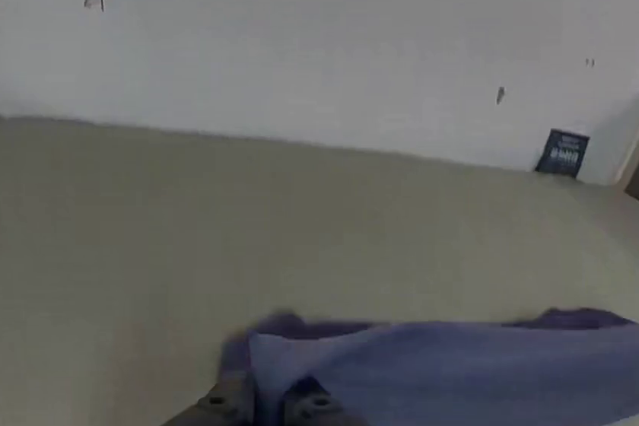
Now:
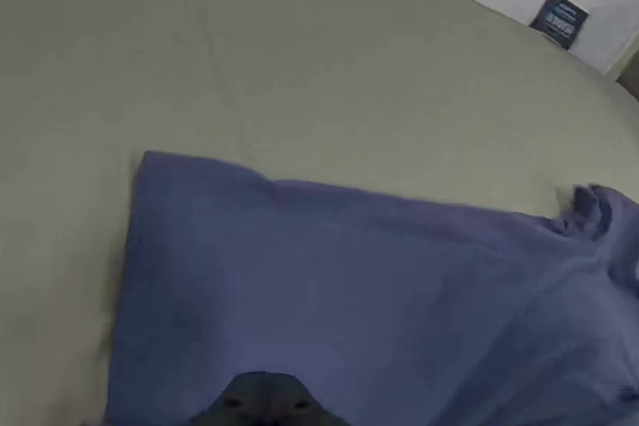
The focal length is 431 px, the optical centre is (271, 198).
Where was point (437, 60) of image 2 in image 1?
[450, 285]
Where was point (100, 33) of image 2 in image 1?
[154, 362]
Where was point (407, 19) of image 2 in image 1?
[418, 238]
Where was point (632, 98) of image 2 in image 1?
out of view
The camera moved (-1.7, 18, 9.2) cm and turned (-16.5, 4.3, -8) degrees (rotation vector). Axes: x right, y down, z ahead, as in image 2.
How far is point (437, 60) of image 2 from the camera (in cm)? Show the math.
In image 1: (450, 285)
Lens distortion: too large to triangulate
Depth by eye ≈ 56.2 cm
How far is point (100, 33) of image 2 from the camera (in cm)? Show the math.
In image 1: (154, 362)
Lens distortion: too large to triangulate
Depth by eye ≈ 36.1 cm
